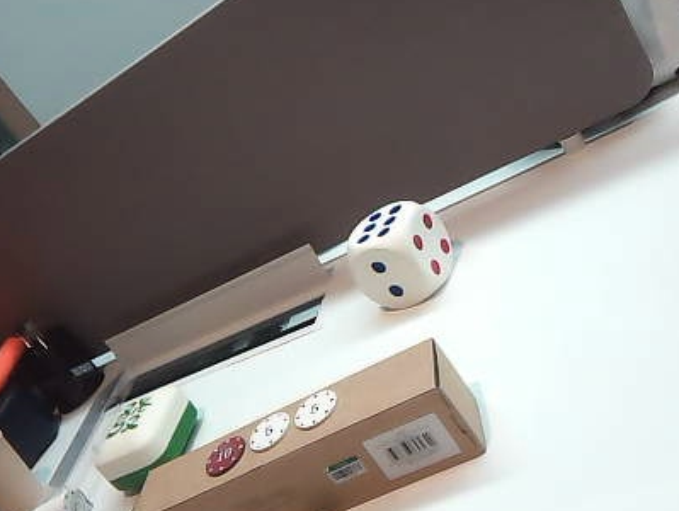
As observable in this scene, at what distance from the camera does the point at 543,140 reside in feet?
2.81

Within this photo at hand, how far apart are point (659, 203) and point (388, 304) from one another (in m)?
0.27

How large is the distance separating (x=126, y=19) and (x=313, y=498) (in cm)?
212.7

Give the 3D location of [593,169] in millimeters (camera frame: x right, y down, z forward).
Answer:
(256, -87, 802)

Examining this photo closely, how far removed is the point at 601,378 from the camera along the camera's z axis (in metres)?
0.56

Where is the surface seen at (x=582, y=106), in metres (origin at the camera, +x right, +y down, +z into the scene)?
(0.254, -0.156, 0.830)

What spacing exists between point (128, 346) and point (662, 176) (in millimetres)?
727

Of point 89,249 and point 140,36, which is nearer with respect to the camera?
point 89,249

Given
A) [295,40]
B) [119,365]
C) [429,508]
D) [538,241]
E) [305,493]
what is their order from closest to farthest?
[429,508]
[305,493]
[538,241]
[295,40]
[119,365]

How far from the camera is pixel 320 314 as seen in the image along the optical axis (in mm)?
897

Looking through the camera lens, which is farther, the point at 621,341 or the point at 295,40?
the point at 295,40

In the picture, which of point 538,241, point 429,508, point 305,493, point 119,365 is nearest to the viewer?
point 429,508

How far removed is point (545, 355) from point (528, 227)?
0.20 meters

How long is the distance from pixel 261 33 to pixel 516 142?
30.4cm

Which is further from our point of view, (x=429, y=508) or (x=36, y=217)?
(x=36, y=217)

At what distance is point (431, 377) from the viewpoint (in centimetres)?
55.5

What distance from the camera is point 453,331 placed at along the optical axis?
0.71m

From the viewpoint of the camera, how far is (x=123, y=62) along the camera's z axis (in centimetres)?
241.0

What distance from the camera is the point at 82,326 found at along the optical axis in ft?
3.69

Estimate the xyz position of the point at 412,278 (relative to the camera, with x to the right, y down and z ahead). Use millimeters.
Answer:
(72, 23, 769)

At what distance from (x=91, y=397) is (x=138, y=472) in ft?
1.18

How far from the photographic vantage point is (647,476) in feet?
1.56

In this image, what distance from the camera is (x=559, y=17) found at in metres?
0.78
